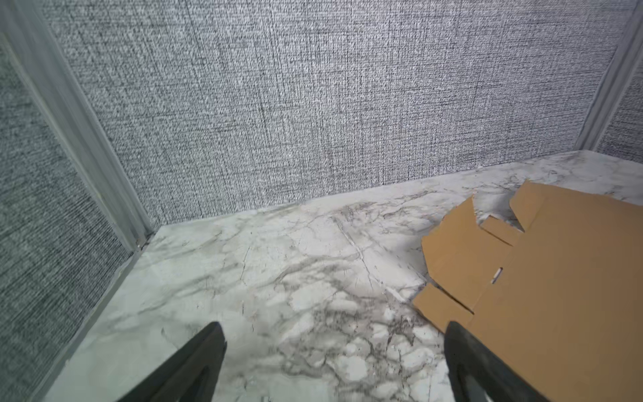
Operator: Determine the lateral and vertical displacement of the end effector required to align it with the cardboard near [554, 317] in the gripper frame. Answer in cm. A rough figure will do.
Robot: right by 25 cm; down by 12 cm
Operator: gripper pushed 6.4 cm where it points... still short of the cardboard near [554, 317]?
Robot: yes
